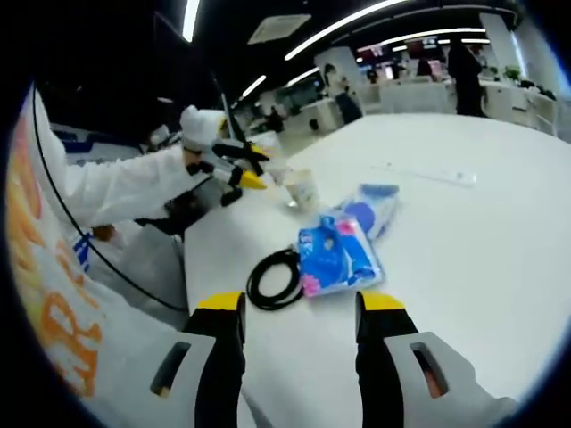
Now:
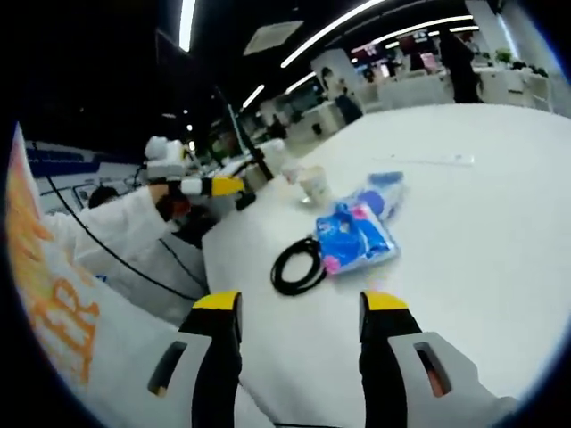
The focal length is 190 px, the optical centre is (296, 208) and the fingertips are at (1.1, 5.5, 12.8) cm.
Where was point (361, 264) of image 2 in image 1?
[342, 290]
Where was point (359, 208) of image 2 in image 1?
[347, 222]
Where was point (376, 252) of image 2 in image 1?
[359, 277]
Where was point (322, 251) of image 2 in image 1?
[302, 267]
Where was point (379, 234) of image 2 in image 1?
[365, 256]
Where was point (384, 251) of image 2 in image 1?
[369, 276]
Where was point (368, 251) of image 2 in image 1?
[351, 274]
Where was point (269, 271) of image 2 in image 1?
[246, 281]
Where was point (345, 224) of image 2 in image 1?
[329, 240]
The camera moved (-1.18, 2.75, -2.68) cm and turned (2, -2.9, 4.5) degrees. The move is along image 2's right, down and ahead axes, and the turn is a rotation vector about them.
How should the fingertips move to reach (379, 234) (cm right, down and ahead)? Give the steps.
In image 1: (365, 256)
Lens distortion: small
Corrected for the turn = (365, 256) rotated by (-2, 2.9, -4.5) degrees = (381, 258)
Parallax in y = 258 - 234 = 24 px
Pixels from centre = 258 - 208 = 50 px
Depth = (focal length × move down - pixels from centre × move ahead) / parallax = (190 × 2.75 - 50 × (-2.68)) / 24 = (522.5 - (-134)) / 24 = 656.5 / 24 = 27.4 cm
Right of the camera ≈ 13.0 cm
Down from the camera ≈ 4.1 cm
From the fingertips = (right, down, depth) - fingertips = (13.0, 4.1, 27.4) - (1.1, 5.5, 12.8) = (11.9, -1.4, 14.6) cm
Between the fingers? no
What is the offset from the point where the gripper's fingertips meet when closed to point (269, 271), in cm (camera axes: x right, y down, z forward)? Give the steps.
In image 1: (246, 281)
Lens distortion: too large to triangulate
Estimated depth ≈ 35.8 cm
Right of the camera ≈ -5.2 cm
Down from the camera ≈ 12.4 cm
From the fingertips = (right, down, depth) - fingertips = (-5.2, 12.4, 35.8) - (1.1, 5.5, 12.8) = (-6.3, 6.9, 23.0) cm
Between the fingers? no
